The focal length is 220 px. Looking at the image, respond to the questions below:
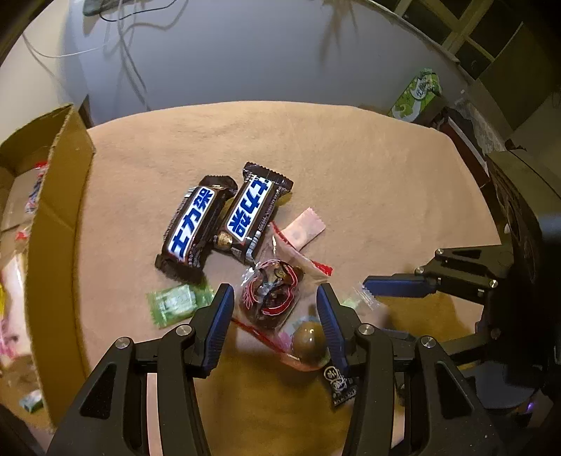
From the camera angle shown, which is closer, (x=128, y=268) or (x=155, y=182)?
(x=128, y=268)

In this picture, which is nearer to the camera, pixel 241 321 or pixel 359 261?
pixel 241 321

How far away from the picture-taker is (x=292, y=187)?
183mm

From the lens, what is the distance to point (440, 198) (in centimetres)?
23.6

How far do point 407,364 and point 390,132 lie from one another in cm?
30.5

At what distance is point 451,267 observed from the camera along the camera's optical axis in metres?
0.120

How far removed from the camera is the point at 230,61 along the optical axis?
17.28 inches

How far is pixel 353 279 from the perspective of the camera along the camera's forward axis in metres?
0.165

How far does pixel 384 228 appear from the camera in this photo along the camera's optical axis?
0.629ft

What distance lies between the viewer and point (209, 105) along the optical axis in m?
0.201

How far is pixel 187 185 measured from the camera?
0.526 feet

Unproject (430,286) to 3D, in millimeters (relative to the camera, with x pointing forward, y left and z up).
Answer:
(119, -107, -37)

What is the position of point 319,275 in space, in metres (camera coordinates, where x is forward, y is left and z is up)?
(0.149, -0.030, -0.030)

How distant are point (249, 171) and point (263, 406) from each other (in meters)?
0.173

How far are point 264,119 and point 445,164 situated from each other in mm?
316

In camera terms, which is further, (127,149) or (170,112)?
(170,112)

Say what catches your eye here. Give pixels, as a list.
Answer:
- cardboard box [56,218]

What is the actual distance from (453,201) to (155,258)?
374mm
